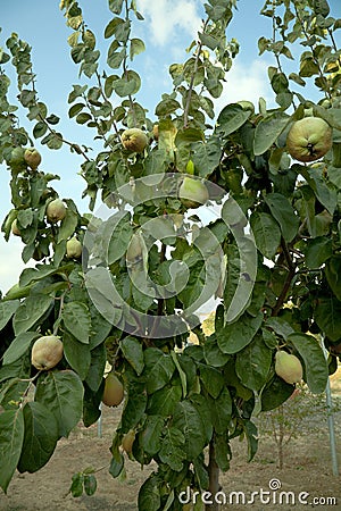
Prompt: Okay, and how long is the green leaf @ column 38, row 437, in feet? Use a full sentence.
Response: Tip to tip, the green leaf @ column 38, row 437 measures about 0.3 ft.

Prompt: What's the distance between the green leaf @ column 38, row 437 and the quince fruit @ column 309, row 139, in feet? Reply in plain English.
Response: Straight-line distance, the green leaf @ column 38, row 437 to the quince fruit @ column 309, row 139: 2.2 ft.

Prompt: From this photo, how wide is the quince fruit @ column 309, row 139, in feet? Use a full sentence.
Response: The quince fruit @ column 309, row 139 is approximately 0.3 ft in width.

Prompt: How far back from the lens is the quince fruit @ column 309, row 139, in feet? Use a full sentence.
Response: The z-distance from the camera to the quince fruit @ column 309, row 139 is 4.4 ft.

